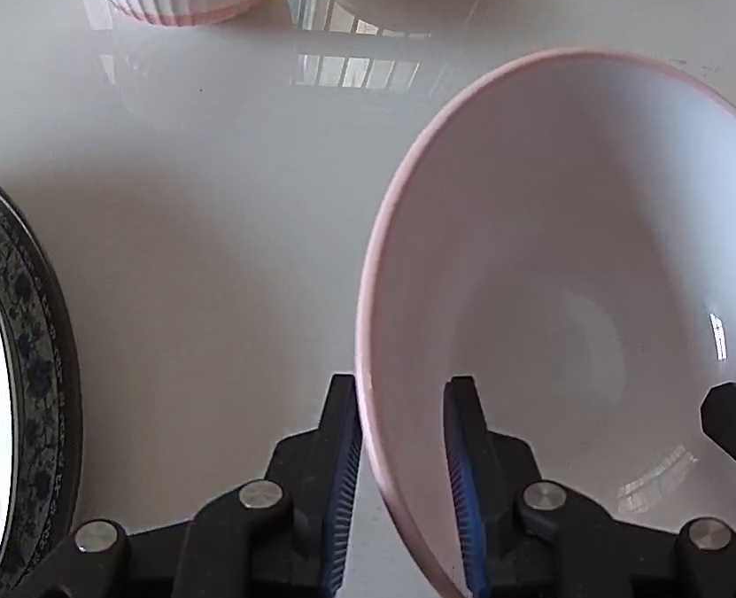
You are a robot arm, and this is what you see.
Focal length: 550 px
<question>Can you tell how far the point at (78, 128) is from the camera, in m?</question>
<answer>0.211</answer>
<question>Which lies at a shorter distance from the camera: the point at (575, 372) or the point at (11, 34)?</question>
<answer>point at (575, 372)</answer>
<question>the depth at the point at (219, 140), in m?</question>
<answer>0.222</answer>
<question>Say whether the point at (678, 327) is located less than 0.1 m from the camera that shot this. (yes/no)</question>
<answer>No</answer>
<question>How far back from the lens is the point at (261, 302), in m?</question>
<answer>0.208</answer>
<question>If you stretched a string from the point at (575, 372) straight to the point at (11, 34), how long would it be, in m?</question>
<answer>0.307</answer>
